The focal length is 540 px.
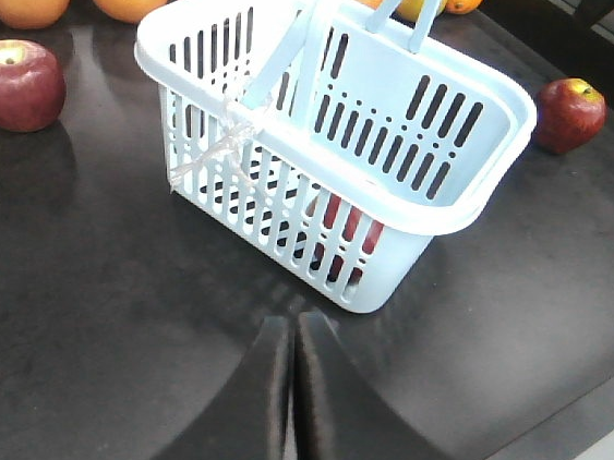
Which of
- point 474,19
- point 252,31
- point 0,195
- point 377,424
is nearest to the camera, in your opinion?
point 377,424

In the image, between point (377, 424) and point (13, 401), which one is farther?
point (13, 401)

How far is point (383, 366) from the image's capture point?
42.3 cm

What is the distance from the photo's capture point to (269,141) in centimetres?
33.9

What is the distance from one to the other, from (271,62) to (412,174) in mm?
239

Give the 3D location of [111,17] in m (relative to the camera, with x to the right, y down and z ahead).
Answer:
(-0.242, -0.262, 0.653)

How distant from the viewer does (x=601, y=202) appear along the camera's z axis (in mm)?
606

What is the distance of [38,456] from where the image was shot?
1.087 ft

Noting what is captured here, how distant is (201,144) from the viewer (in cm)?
41.1

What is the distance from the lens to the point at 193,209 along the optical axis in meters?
0.482

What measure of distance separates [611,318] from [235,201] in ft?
1.165

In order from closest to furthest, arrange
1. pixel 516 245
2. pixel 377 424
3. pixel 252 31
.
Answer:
pixel 377 424 < pixel 252 31 < pixel 516 245

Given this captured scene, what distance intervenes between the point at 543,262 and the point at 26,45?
0.525 meters

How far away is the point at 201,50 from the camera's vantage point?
0.480 metres

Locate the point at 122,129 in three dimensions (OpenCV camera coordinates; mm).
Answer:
(-186, -101, 533)

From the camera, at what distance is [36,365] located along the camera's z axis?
36.6cm

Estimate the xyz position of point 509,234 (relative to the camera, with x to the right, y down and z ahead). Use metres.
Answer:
(0.200, 0.005, 0.545)

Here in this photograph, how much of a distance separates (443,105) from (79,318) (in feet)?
1.101

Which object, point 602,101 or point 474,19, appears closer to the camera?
point 602,101

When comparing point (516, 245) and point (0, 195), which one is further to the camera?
point (516, 245)

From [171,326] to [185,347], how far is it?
2.0 centimetres

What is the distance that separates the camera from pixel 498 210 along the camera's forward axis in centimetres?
56.5

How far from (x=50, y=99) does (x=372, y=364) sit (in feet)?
1.203
